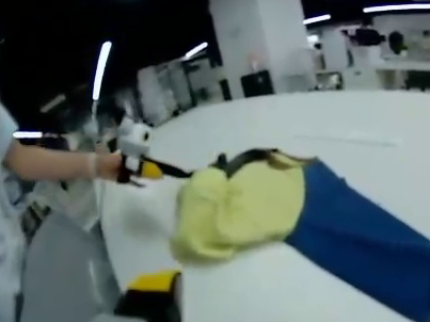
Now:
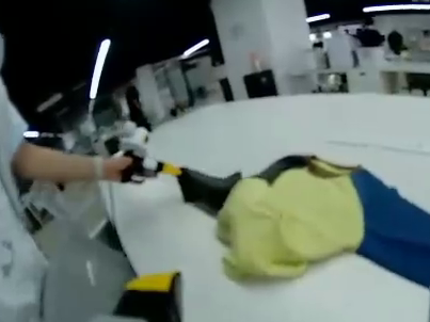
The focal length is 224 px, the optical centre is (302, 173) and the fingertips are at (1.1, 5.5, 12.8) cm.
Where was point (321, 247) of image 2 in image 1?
[252, 233]
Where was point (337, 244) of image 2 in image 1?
[266, 231]
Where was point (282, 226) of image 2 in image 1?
[220, 212]
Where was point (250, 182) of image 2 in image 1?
[206, 172]
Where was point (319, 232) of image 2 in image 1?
[255, 219]
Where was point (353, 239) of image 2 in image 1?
[283, 227]
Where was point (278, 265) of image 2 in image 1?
[211, 247]
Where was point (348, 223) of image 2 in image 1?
[284, 211]
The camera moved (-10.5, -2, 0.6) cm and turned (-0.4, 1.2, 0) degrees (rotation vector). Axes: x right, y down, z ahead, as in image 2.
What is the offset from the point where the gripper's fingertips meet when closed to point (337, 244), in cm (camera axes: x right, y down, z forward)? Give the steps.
In image 1: (266, 231)
Lens distortion: small
With the camera's turn undone = (266, 231) rotated by (0.4, -1.2, 0) degrees = (261, 230)
Disparity in x = 261 - 337 = -76 px
Pixels from centre = 261 - 302 = -41 px
Depth = (focal length × move right - pixels from centre × move ahead) / disparity = (224 × (-10.5) - (-41) × 0.6) / (-76) = (-2352 - (-24.6)) / (-76) = -2327.4 / (-76) = 30.6 cm
Right of the camera ≈ 5.1 cm
Down from the camera ≈ 10.2 cm
From the fingertips = (right, down, depth) - fingertips = (5.1, 10.2, 30.6) - (1.1, 5.5, 12.8) = (4.0, 4.7, 17.8) cm
If I closed now, would that point be between the fingertips? no
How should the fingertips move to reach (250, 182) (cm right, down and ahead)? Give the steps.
In image 1: (206, 172)
Lens distortion: too large to triangulate
Estimated depth ≈ 36.7 cm
Right of the camera = (x - centre x) × depth / focal length = (250 - 302) × 36.7 / 224 = -8.5 cm
Down from the camera = (y - centre y) × depth / focal length = (182 - 173) × 36.7 / 224 = 1.5 cm
From the fingertips = (right, down, depth) - fingertips = (-8.5, 1.5, 36.7) - (1.1, 5.5, 12.8) = (-9.6, -4.0, 23.9) cm
If I closed now, would that point be between the fingertips? no
